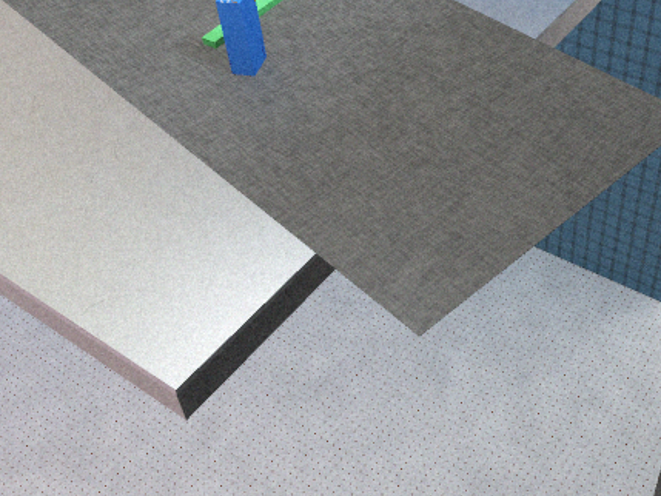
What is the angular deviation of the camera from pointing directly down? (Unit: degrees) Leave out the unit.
44

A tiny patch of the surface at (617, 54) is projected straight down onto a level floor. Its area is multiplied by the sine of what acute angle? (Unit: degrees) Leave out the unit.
0

